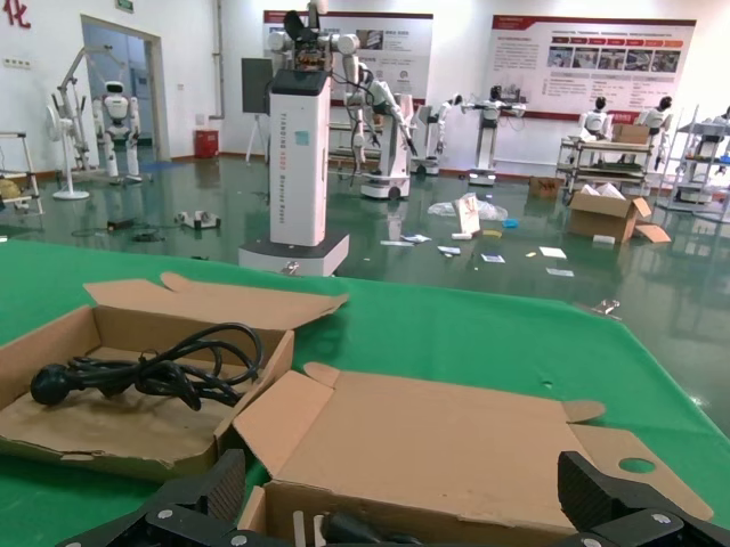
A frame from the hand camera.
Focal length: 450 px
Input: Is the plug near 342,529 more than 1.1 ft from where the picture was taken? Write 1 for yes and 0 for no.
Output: 0
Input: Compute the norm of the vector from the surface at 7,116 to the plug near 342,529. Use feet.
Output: 19.9 ft
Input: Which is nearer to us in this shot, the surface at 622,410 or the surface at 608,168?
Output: the surface at 622,410
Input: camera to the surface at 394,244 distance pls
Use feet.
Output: 12.7 ft
